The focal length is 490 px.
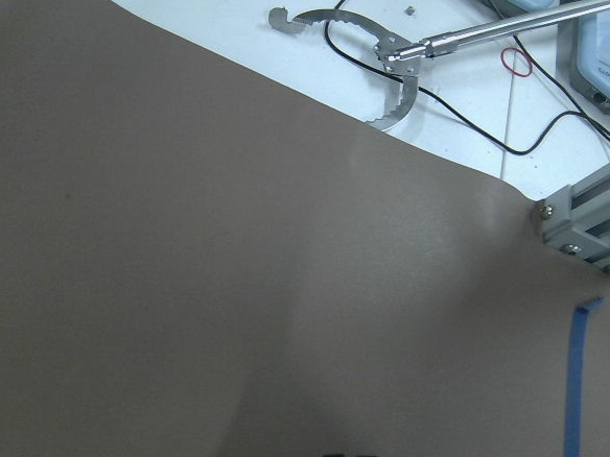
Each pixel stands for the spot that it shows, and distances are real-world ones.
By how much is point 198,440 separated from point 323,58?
359 millimetres

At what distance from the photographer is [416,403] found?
0.233 meters

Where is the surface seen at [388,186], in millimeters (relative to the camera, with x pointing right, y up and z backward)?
(48, 25, -281)

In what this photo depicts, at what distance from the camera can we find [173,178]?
24.3 cm

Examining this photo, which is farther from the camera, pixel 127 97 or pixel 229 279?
pixel 127 97

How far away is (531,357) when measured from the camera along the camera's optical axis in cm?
26.2

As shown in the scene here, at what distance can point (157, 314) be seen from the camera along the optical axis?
21.5 centimetres

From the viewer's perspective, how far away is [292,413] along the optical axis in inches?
8.43

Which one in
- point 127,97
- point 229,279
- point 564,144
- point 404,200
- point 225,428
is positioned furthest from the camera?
point 564,144

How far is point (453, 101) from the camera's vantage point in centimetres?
48.7

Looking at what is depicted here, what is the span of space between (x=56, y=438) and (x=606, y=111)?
0.612 m

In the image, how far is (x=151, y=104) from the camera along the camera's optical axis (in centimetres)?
25.7

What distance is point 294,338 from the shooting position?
0.228m

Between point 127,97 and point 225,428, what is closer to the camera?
point 225,428

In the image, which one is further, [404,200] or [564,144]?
[564,144]

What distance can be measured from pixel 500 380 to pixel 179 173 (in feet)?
0.645

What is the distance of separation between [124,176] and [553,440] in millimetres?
252

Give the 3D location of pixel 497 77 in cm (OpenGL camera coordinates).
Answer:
(21.0, 16.5, -52.4)

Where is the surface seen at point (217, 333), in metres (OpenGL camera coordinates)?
(-0.039, -0.047, -0.219)

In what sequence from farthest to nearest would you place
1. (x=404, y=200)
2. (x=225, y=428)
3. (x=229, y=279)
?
(x=404, y=200), (x=229, y=279), (x=225, y=428)

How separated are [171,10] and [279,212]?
26.8cm

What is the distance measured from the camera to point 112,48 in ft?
0.864

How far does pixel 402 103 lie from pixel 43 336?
34.5 cm
